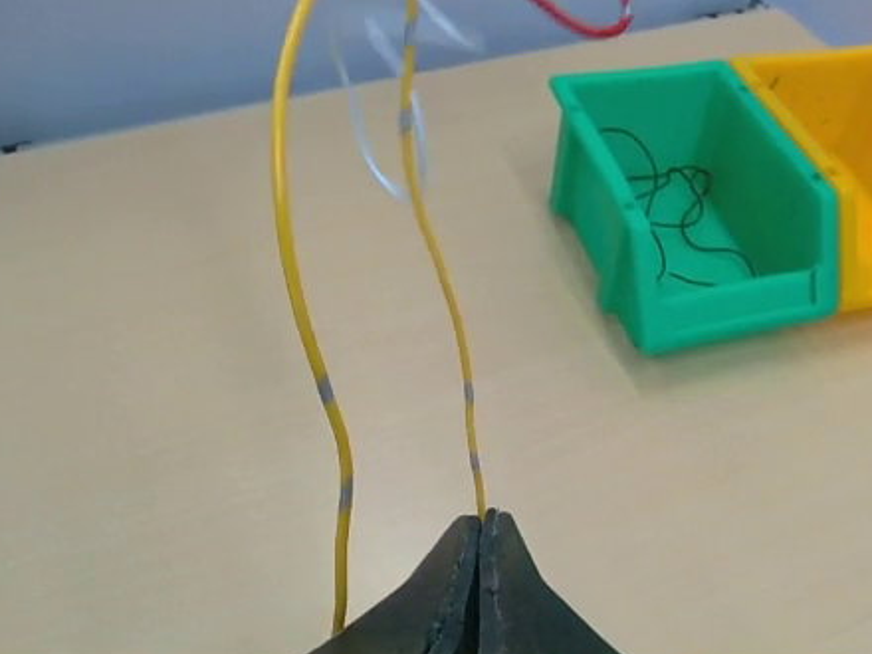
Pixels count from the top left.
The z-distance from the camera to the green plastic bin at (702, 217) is 52 cm.
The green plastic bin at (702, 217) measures 16 cm across.
